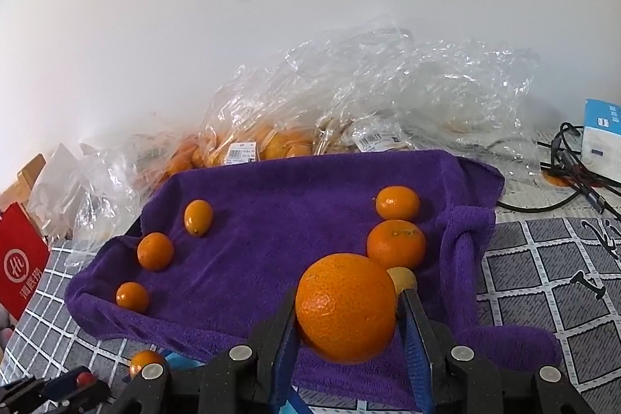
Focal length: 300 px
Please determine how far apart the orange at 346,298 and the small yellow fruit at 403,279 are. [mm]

91

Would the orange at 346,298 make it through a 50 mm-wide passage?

Yep

